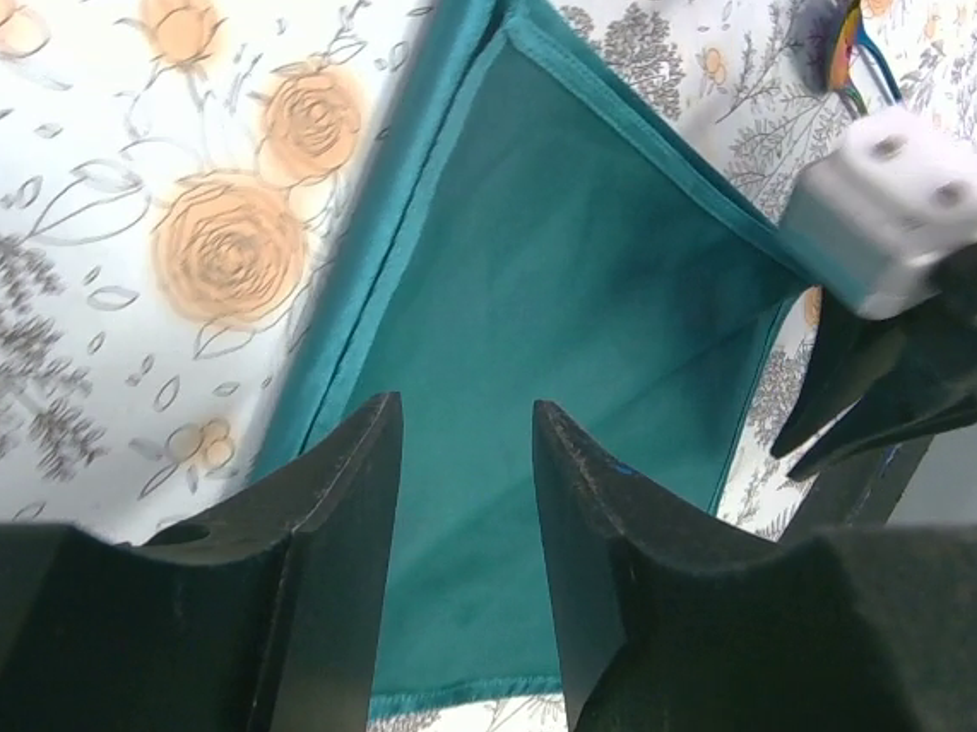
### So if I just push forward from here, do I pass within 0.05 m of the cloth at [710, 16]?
nope

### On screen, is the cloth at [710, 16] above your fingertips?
Yep.

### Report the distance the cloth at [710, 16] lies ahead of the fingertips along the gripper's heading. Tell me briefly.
Along the tool axis, the cloth at [710, 16] sits beyond the tool tip by 0.192 m.

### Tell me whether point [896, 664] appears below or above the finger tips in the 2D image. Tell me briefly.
In the 2D image, point [896, 664] is below the finger tips.

